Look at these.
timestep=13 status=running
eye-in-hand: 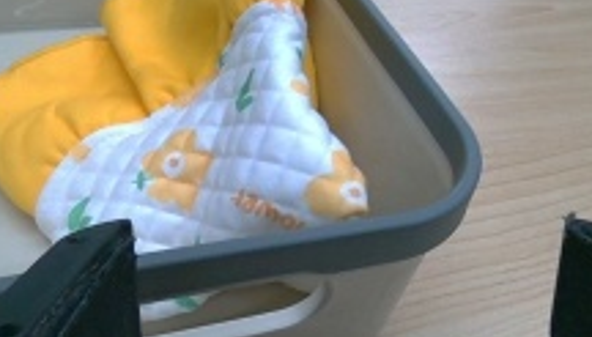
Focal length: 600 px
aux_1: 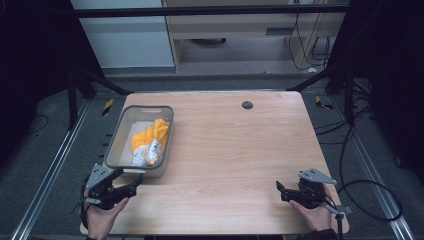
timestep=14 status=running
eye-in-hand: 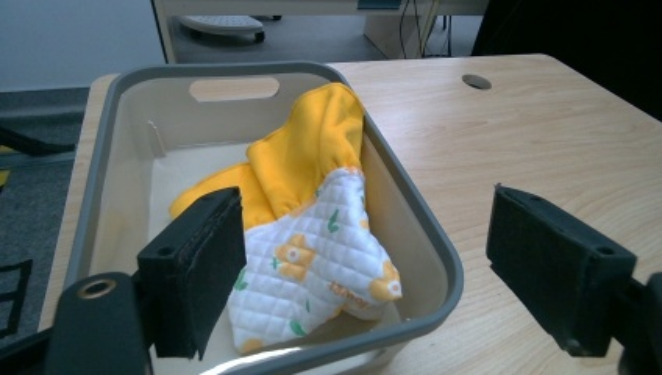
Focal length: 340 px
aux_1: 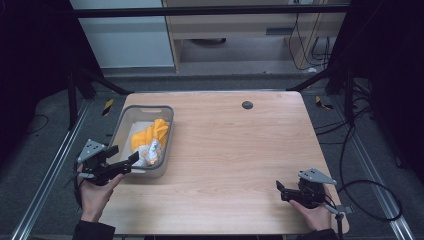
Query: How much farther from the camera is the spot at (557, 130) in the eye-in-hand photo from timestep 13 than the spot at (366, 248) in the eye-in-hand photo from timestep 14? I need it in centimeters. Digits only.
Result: 15.2
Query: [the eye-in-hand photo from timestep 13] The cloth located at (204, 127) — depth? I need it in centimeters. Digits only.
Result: 21.7
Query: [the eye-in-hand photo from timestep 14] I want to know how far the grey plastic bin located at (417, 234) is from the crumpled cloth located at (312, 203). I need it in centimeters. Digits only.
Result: 7.4
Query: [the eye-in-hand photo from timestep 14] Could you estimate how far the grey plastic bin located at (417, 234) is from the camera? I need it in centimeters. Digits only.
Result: 21.8
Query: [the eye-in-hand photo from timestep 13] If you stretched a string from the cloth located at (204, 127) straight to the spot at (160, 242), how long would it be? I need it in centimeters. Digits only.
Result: 4.4
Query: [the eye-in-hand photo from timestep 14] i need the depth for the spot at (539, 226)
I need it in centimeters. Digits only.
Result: 7.7
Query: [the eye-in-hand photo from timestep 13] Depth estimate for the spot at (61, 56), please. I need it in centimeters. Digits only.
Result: 27.3
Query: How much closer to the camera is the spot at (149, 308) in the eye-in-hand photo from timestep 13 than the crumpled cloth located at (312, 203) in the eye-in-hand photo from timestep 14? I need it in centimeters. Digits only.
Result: 3.7
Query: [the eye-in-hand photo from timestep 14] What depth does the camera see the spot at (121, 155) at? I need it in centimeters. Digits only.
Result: 24.4
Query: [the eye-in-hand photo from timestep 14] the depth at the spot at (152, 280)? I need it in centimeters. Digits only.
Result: 6.4
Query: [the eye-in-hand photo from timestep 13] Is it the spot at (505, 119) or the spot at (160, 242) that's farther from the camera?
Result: spot at (505, 119)
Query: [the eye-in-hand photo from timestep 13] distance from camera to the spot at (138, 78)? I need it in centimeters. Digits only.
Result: 24.6
